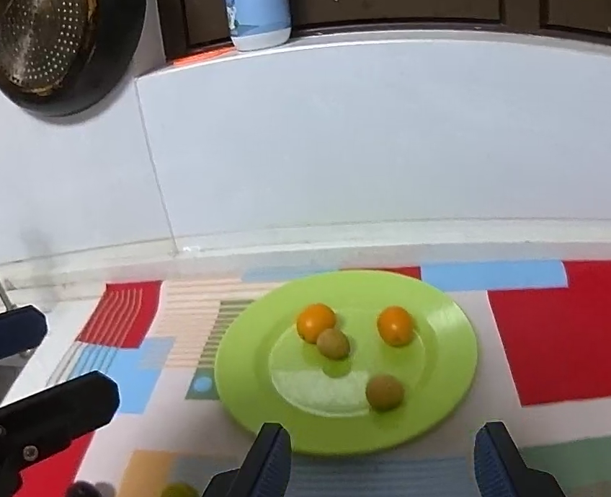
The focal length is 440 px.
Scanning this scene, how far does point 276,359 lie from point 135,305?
8.11 inches

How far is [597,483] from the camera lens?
0.22 m

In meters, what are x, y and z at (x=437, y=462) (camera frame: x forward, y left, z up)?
(0.264, -0.087, -0.143)

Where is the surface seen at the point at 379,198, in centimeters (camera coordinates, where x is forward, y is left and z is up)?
(44.1, -7.3, 5.1)

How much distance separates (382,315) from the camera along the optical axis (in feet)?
1.21

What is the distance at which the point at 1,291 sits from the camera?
45.3cm

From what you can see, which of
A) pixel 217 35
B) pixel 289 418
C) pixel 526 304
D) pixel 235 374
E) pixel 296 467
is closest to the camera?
pixel 296 467

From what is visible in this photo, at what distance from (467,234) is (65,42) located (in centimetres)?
45.0

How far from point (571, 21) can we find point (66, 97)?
524 millimetres

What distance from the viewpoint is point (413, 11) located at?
402 millimetres

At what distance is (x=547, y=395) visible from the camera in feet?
0.96

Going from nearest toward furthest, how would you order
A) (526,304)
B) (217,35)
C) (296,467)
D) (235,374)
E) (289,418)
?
1. (296,467)
2. (289,418)
3. (235,374)
4. (526,304)
5. (217,35)

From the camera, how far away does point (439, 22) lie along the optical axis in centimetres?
40.3

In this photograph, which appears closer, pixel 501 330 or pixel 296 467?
pixel 296 467

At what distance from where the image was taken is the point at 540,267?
1.366 ft

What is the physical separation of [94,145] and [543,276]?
504 mm

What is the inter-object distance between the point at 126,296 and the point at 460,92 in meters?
0.42

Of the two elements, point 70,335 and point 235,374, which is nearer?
point 235,374

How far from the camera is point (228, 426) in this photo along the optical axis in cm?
32.3

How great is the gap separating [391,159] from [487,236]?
12.7 cm

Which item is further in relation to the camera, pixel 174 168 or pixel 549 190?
pixel 174 168

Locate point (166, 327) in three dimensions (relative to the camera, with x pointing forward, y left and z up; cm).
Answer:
(44.9, 14.9, -7.9)

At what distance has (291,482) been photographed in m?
0.27
